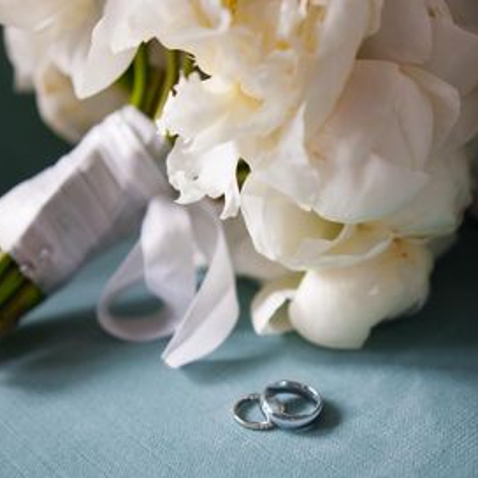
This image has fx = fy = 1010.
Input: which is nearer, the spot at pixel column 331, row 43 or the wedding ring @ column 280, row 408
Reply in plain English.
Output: The spot at pixel column 331, row 43 is closest.
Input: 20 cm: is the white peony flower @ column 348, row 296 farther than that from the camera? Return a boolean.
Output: true
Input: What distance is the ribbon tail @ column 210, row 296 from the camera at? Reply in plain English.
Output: About 40.4 cm.
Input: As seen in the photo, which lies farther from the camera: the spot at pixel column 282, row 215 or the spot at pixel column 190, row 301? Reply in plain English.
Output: My answer is the spot at pixel column 190, row 301.
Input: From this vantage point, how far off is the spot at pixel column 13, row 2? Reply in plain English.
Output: Close to 37.7 cm.
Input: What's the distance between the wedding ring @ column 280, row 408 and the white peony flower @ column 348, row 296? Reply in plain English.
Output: I'd say 4.9 cm.
